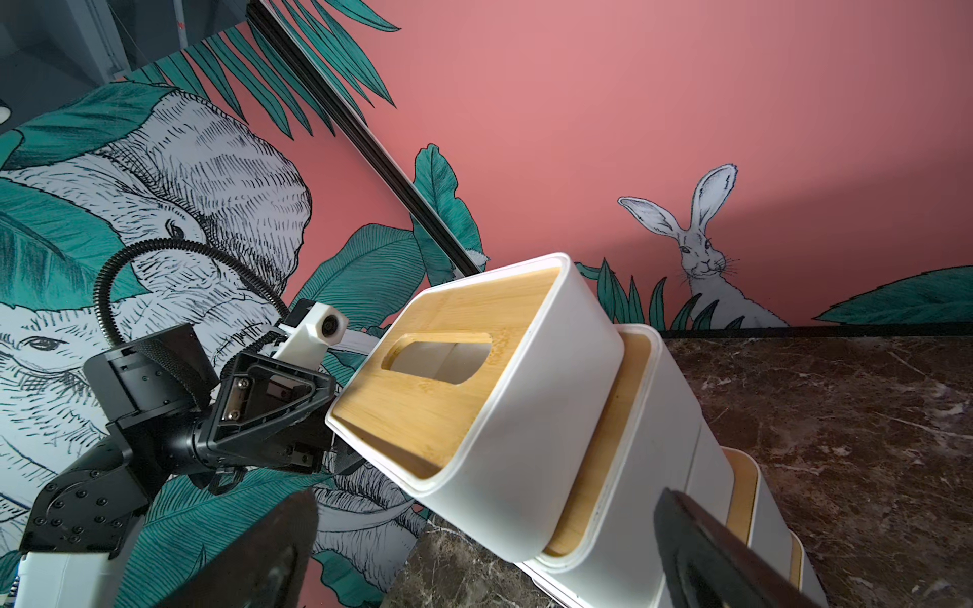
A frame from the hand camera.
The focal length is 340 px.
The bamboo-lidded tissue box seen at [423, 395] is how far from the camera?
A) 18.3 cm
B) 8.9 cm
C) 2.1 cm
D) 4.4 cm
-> A
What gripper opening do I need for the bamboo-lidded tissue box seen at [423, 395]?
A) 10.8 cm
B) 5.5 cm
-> A
